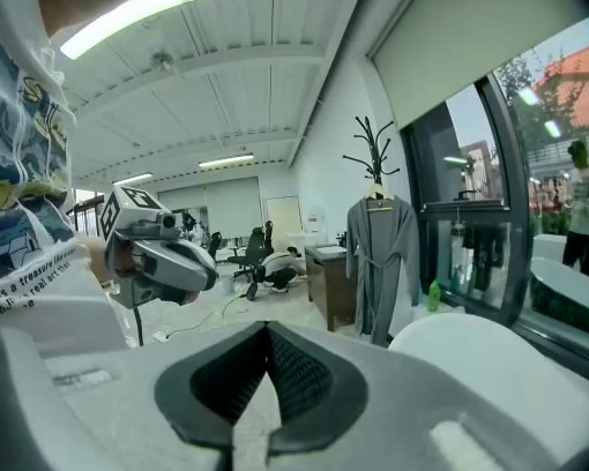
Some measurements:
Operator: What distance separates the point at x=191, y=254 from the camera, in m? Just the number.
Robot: 0.192
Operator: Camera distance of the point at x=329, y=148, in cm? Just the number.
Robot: 228.5
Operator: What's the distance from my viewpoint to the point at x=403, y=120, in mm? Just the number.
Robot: 1127
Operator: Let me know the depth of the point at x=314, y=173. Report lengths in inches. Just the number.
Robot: 121.6
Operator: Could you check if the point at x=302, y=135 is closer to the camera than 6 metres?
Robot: Yes
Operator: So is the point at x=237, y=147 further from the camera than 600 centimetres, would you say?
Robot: No
